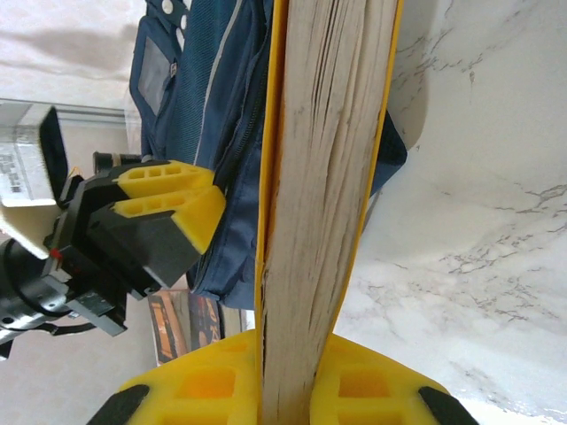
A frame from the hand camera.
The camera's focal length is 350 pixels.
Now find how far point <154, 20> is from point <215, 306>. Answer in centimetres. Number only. 35.1
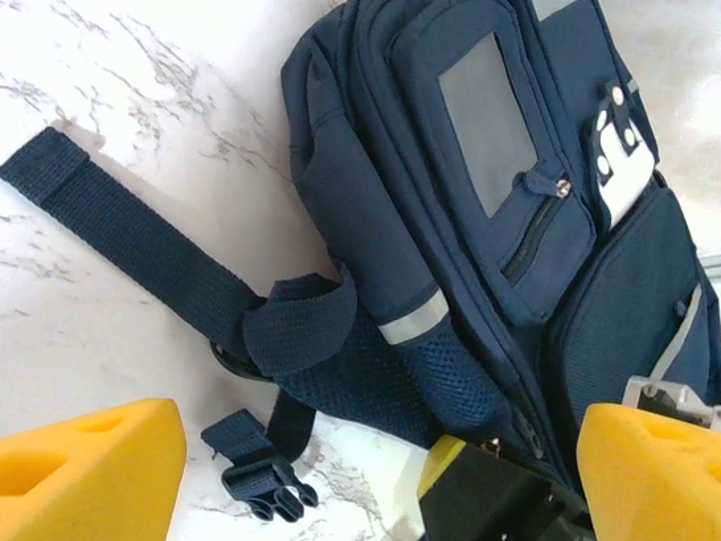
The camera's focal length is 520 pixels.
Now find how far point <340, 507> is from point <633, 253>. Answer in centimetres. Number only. 25.8
